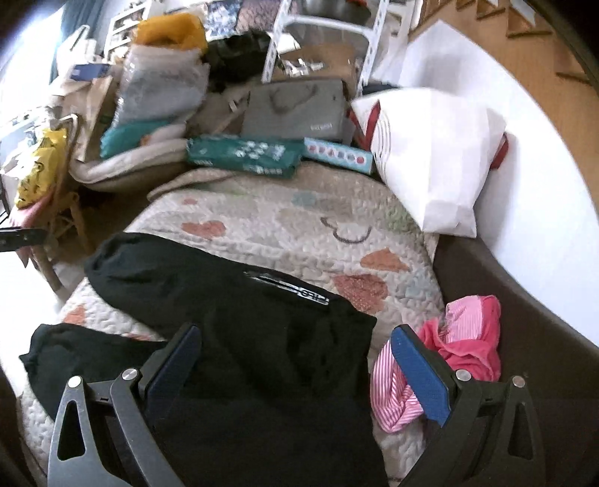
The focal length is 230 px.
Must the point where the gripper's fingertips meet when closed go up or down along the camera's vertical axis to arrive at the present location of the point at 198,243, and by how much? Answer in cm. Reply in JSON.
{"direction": "up", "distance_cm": 6.4}

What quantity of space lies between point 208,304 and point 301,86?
2.582 feet

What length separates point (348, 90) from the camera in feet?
2.094

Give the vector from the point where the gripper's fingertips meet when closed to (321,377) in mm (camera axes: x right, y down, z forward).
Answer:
(30, 104, 119)

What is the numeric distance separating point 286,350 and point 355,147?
600mm

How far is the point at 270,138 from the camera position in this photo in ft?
2.330

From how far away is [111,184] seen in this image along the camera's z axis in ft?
1.714

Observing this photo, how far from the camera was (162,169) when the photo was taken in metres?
0.551

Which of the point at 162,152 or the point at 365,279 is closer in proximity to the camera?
the point at 365,279

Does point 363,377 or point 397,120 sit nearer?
point 363,377

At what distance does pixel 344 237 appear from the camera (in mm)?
485

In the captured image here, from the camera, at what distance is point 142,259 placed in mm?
344

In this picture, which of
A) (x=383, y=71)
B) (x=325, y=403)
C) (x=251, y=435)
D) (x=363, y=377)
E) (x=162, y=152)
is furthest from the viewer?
(x=383, y=71)

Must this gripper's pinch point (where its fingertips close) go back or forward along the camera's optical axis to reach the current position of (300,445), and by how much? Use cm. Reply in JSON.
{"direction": "forward", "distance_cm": 5.1}

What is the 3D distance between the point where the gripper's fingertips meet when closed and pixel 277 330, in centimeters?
17.8

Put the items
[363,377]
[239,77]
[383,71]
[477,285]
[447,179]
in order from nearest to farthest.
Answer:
[363,377], [477,285], [447,179], [239,77], [383,71]

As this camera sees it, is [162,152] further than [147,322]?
Yes

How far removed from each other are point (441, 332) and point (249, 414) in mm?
298

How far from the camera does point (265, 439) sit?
18.5 centimetres

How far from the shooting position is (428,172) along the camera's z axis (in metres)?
0.418

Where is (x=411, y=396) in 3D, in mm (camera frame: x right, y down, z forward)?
(154, 184, 238)

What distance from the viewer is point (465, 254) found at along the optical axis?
39.7cm

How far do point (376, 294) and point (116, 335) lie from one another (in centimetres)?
40.6

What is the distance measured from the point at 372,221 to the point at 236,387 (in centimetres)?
50.3

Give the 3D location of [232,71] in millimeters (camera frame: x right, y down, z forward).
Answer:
(-295, -865, 779)

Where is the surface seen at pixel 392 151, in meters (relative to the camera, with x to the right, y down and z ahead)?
(0.241, -0.266, 0.498)

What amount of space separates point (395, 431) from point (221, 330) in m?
0.265
